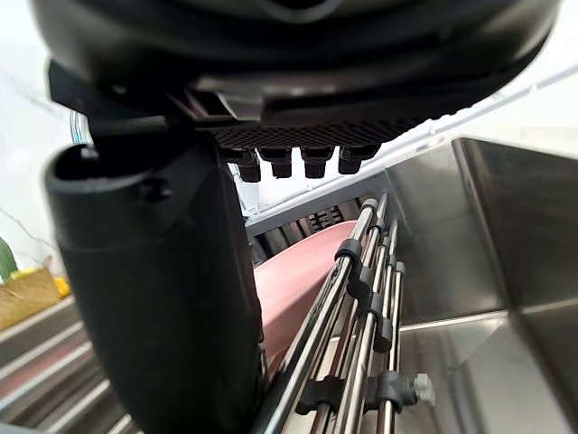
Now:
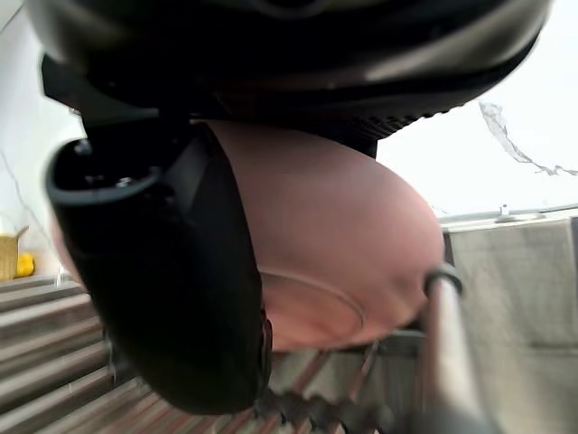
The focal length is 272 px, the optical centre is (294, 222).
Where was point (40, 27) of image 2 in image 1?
on the gripper
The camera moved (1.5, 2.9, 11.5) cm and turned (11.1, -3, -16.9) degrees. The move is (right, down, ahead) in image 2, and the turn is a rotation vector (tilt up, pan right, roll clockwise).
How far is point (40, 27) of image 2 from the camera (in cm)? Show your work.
In image 1: it moves with the camera, so can't triangulate
Depth by eye ≈ 4.2 cm
